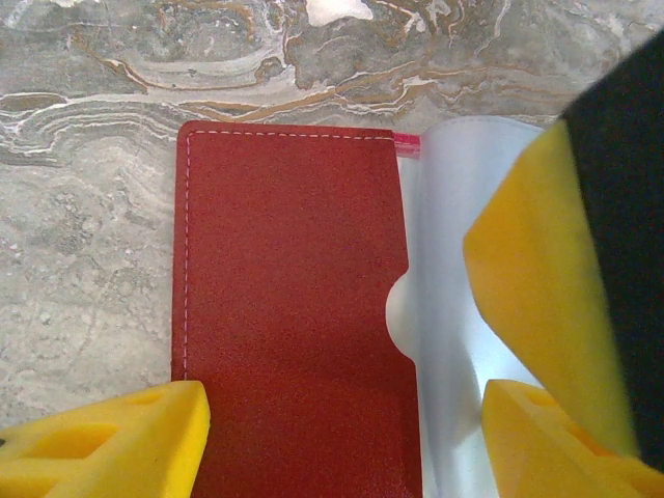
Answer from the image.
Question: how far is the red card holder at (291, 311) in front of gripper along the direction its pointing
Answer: 1.7cm.

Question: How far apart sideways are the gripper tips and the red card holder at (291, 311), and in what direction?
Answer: Left 1.3cm.

